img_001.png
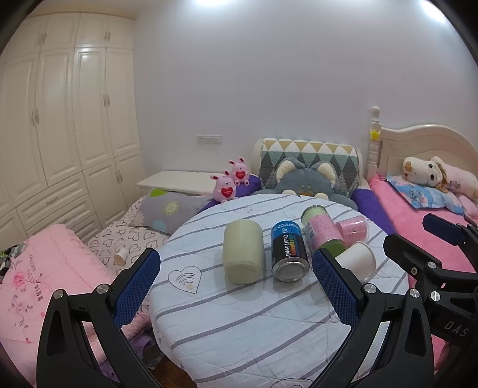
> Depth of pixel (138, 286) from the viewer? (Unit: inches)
3.0
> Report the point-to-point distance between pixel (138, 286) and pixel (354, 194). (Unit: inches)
43.5
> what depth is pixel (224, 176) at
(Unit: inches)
33.7
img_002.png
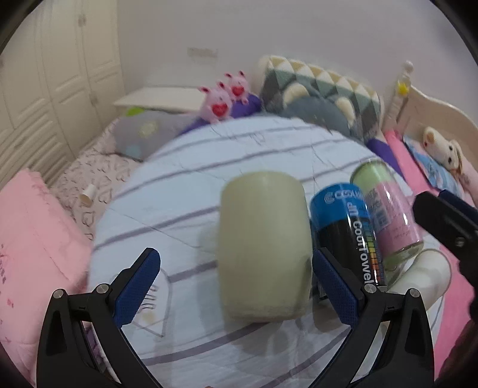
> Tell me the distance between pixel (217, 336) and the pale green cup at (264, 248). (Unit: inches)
3.4
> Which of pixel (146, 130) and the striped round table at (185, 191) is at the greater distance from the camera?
pixel (146, 130)
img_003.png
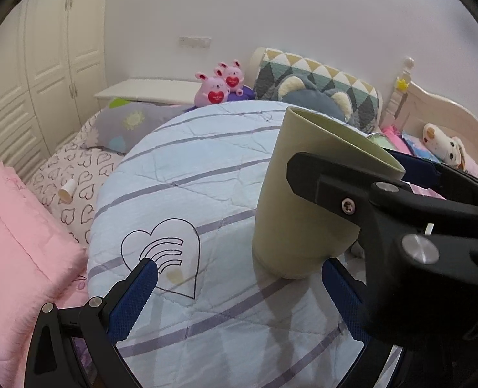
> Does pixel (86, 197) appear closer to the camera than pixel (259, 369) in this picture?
No.
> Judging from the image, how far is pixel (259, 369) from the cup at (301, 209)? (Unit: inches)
4.0
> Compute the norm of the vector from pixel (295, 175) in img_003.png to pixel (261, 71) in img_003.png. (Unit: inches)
38.9
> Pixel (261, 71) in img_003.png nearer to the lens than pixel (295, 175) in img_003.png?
No.
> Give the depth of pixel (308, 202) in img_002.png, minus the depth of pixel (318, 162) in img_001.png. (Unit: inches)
-31.9
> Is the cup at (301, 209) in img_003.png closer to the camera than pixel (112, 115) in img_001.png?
Yes.
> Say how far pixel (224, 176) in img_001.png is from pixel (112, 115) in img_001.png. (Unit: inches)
58.2
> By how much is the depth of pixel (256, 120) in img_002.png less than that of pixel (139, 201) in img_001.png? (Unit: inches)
43.0
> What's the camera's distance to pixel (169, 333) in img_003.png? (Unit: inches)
3.8
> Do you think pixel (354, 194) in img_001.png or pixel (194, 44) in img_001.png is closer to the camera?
pixel (354, 194) in img_001.png
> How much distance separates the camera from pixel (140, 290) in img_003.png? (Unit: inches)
3.2
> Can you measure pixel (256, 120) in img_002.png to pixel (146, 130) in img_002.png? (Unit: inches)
28.9
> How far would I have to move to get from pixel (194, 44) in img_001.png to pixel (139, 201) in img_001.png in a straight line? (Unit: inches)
57.2
